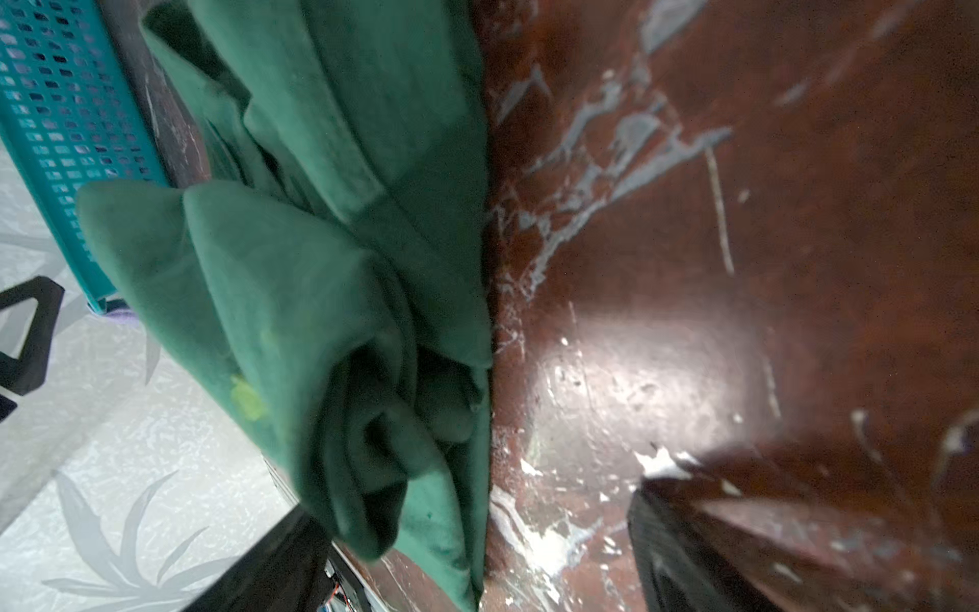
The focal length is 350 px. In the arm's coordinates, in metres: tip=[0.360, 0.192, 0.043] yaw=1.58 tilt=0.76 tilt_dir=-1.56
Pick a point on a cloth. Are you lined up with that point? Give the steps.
Cloth: pixel (341, 87)
Spot straight below the gripper: (541, 433)
Offset right in the picture ~ -0.040 m
Offset up in the picture ~ 0.093 m
Picture right, in the arm's axes = (cos(yaw), sin(yaw)) = (cos(1.58), sin(1.58)) = (-0.009, 1.000)
Picture up, in the arm's axes = (-sin(yaw), cos(yaw)) = (-1.000, -0.009)
Move = offset right * picture right + offset up * picture up = -0.040 * (-0.009, 1.000) + 0.093 * (-1.000, -0.009) = (-0.093, -0.041) m
Target = tip + move = (0.360, 0.192) + (-0.093, -0.041) = (0.267, 0.151) m
Distance to move = sqrt((-0.093)**2 + (-0.041)**2) = 0.102 m
Lined up (within 0.02 m)? 0.102 >= 0.02, so no
